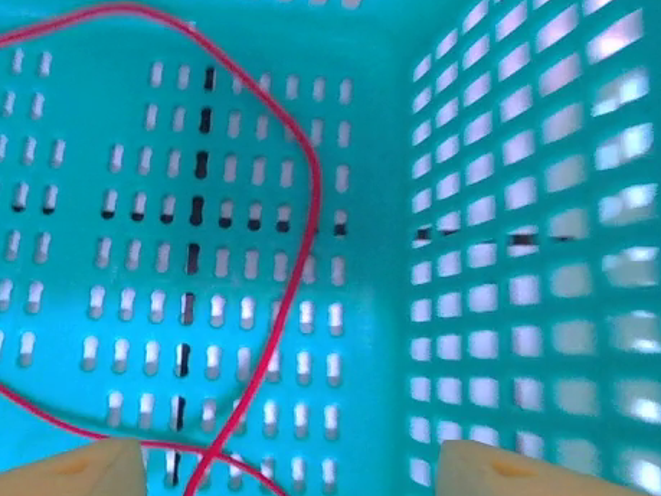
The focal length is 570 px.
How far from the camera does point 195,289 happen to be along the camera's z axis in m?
0.168

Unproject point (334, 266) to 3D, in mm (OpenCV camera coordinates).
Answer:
(1, 6, 178)

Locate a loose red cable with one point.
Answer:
(314,183)

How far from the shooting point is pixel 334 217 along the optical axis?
182mm

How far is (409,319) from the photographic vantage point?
0.163 m

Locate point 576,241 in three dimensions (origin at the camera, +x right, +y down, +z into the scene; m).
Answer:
(0.045, -0.001, 0.109)

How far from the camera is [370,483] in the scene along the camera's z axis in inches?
6.35

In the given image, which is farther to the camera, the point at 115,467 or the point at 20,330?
the point at 20,330

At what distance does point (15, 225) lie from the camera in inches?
6.46

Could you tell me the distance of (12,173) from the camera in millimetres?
167

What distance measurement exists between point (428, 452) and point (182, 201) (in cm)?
10.1

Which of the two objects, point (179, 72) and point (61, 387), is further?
point (179, 72)

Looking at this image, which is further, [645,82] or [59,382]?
[59,382]

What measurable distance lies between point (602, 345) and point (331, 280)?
89 millimetres

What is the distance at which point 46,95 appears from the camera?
17.4cm

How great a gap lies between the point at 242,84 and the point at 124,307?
8.1 centimetres

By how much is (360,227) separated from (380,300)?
0.078 ft

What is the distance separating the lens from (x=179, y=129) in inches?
7.13
